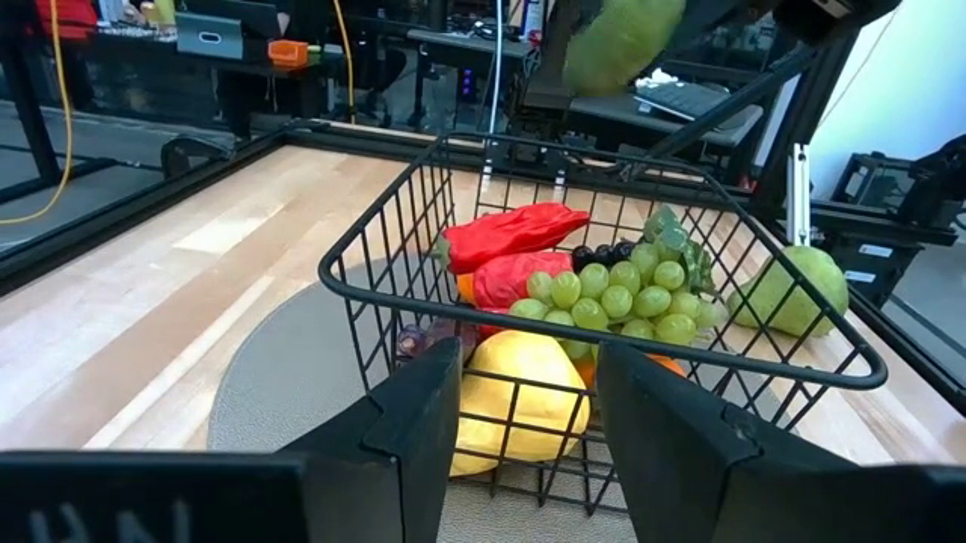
Prompt: how far forward must the claw go to be level with the yellow fruit at pixel <526, 395>
(Unit: centimeters) Return JSON.
Response: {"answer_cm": 11.4}

Prompt: Vertically, in the tool's frame, how far is it from the tool tip's line to the yellow fruit at pixel <526, 395> in centimeters? Return JSON. Count down as positive.
Response: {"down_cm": 8.5}

